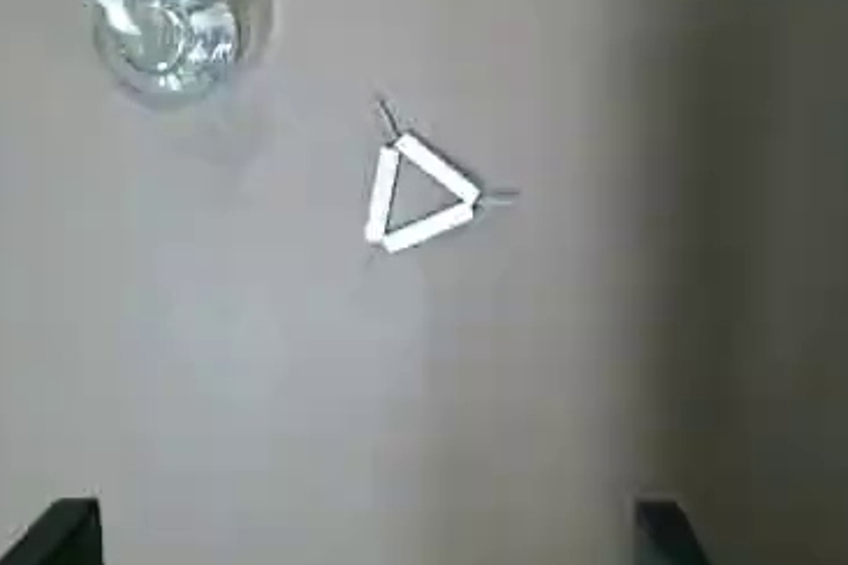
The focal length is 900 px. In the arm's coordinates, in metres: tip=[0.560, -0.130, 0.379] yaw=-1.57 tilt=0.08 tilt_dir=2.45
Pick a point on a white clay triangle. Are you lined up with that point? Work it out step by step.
White clay triangle: at (418, 197)
Spot straight below the gripper: (452, 186)
Offset right in the image ~ -0.020 m
Offset up in the image ~ -0.007 m
Image right, in the arm's axes = (cos(yaw), sin(yaw)) = (cos(-1.57), sin(-1.57)) = (0.001, -1.000)
Image up, in the arm's axes = (-sin(yaw), cos(yaw)) = (1.000, 0.001)
Move = offset right * image right + offset up * image up = -0.020 * (0.001, -1.000) + (-0.007) * (1.000, 0.001) = (-0.007, 0.020) m
New position = tip + move = (0.560, -0.130) + (-0.007, 0.020) = (0.553, -0.110) m
Distance to move = sqrt((-0.007)**2 + 0.020**2) = 0.021 m
Lined up (within 0.02 m)? 0.021 >= 0.02, so no
